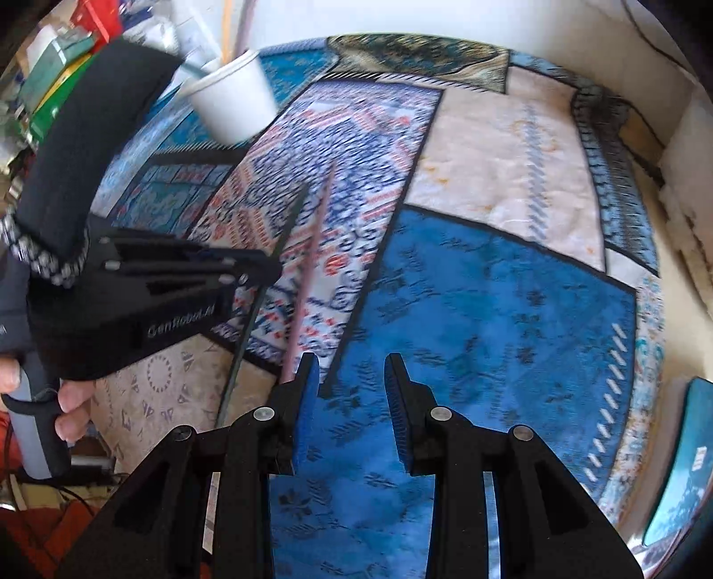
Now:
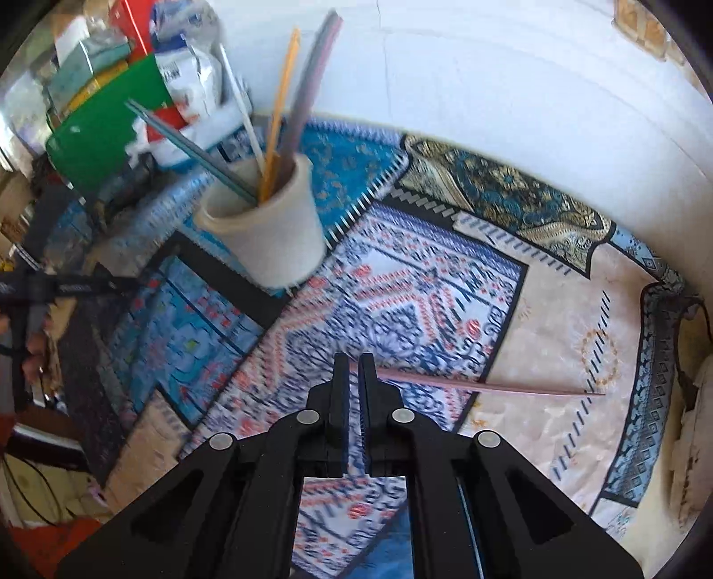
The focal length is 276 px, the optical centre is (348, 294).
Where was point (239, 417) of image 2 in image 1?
[213, 227]
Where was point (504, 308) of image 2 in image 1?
[428, 108]
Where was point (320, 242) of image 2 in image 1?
[271, 102]
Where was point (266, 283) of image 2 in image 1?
[232, 140]
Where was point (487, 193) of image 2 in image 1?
[405, 61]
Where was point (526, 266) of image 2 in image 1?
[443, 90]
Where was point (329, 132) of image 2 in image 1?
[272, 56]
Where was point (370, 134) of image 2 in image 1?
[302, 46]
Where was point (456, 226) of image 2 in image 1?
[379, 80]
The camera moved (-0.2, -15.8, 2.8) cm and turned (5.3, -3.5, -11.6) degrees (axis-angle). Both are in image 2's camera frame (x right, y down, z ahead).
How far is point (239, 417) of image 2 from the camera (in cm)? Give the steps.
Match in image 1: (213, 227)
Lens distortion: too large to triangulate
Depth ≈ 19.6 cm
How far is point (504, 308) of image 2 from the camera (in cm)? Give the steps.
Match in image 1: (428, 108)
Lens distortion: too large to triangulate
Depth ≈ 20.8 cm
